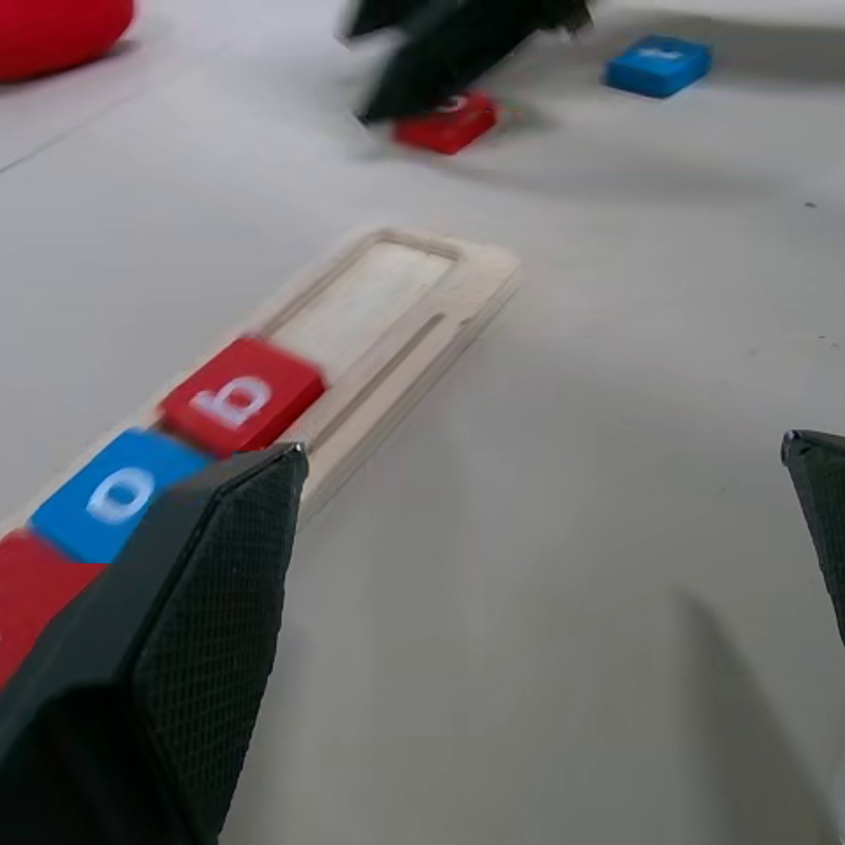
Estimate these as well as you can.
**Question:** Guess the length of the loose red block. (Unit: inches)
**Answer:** Approximately 1.5 in.

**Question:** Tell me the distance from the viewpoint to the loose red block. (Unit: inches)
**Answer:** Approximately 9.8 in.

